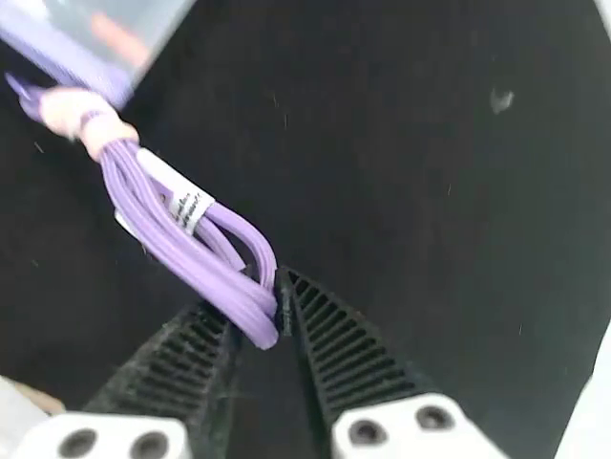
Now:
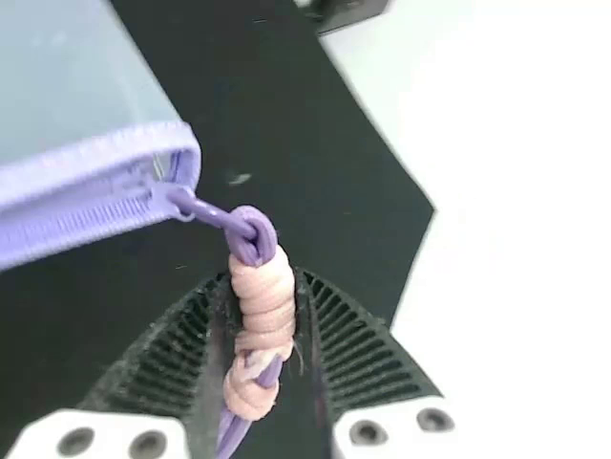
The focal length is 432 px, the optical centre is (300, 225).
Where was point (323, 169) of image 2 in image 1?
[575, 115]
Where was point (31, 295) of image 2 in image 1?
[331, 210]
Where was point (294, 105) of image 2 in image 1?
[553, 40]
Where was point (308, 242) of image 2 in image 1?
[557, 195]
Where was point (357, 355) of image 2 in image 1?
on the gripper
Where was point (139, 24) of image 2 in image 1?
out of view
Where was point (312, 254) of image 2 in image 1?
[560, 209]
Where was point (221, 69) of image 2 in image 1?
out of view
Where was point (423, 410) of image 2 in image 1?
on the gripper
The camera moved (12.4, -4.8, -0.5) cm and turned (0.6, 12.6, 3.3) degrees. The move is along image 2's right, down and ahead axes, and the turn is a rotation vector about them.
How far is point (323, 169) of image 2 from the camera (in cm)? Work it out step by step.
In image 1: (575, 115)
Lens distortion: small
With the camera's turn undone = (575, 115) rotated by (-0.6, -12.6, -3.3) degrees = (450, 119)
Disparity in x = 450 − 323 = 127 px
Pixels from centre = 450 − 300 = 150 px
Depth = (focal length × move right − pixels from centre × move ahead) ÷ disparity = (432 × 12.4 − 150 × (-0.5)) ÷ 127 = (5356.8 − (-75)) ÷ 127 = 5431.8 ÷ 127 = 42.8 cm
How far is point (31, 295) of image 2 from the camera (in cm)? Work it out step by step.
In image 1: (331, 210)
Lens distortion: small
With the camera's turn undone = (331, 210) rotated by (-0.6, -12.6, -3.3) degrees = (235, 215)
Disparity in x = 235 − 31 = 204 px
Pixels from centre = 235 − 300 = -65 px
Depth = (focal length × move right − pixels from centre × move ahead) ÷ disparity = (432 × 12.4 − (-65) × (-0.5)) ÷ 204 = (5356.8 − 32.5) ÷ 204 = 5324.3 ÷ 204 = 26.1 cm
